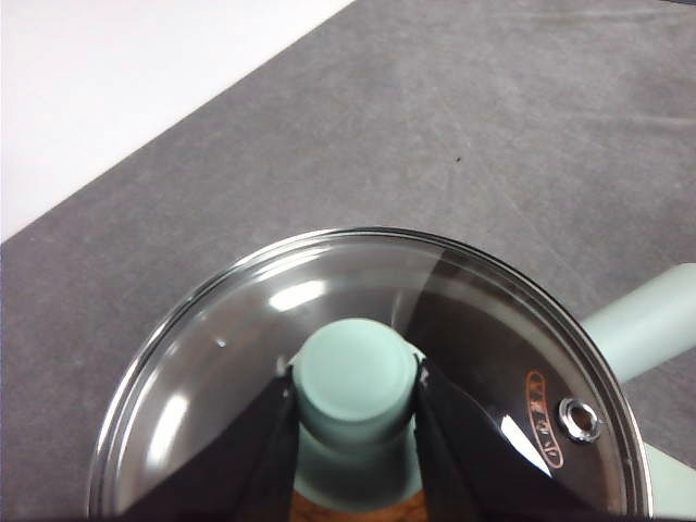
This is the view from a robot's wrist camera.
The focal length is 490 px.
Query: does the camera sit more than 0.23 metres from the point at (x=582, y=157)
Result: yep
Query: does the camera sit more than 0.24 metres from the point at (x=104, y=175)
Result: yep
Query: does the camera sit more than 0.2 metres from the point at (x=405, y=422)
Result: nope
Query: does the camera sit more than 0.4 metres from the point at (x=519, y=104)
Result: yep
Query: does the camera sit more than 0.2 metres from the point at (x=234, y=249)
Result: yep
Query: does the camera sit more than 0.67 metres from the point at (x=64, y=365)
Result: nope
